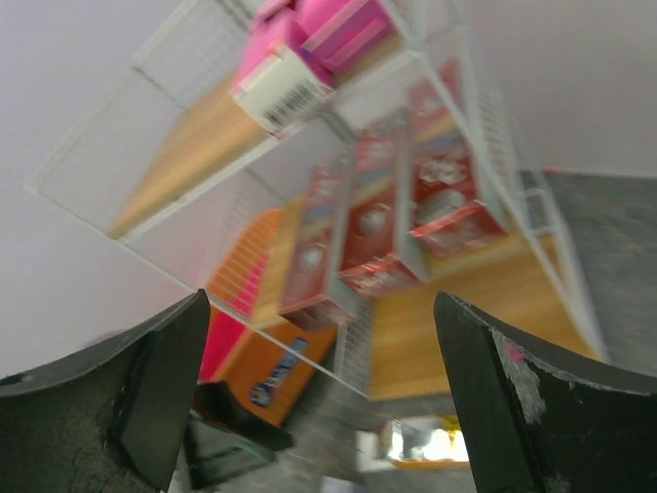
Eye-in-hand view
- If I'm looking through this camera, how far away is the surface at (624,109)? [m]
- 0.454 m
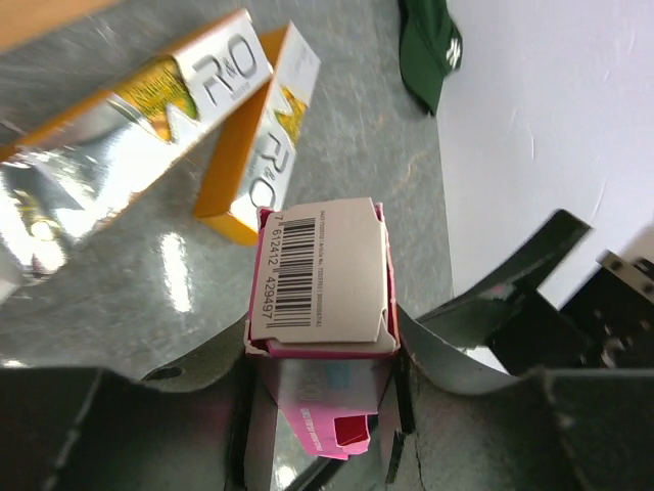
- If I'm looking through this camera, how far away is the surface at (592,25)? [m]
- 0.676 m
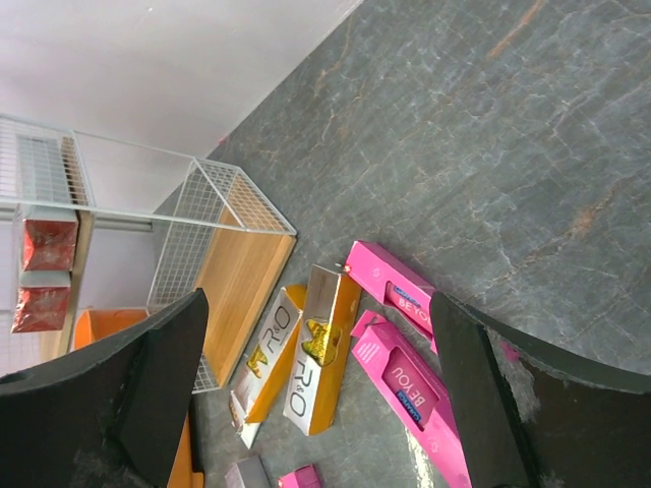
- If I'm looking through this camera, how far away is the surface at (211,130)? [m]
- 0.679 m
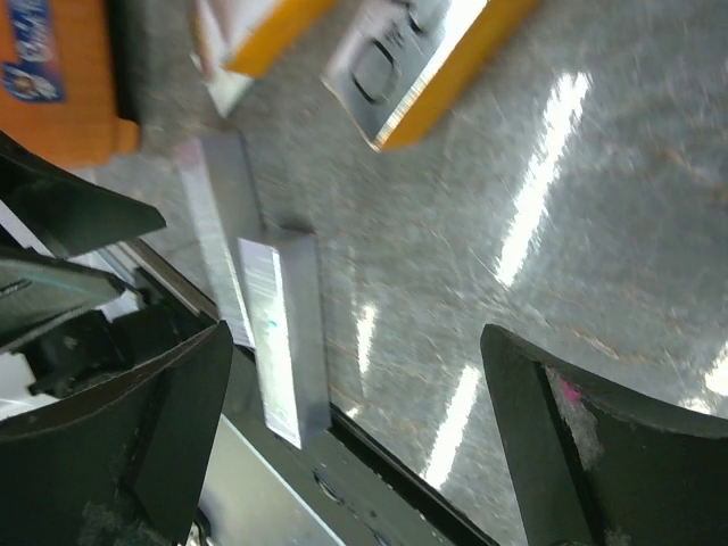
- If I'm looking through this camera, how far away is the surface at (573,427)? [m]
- 0.087 m
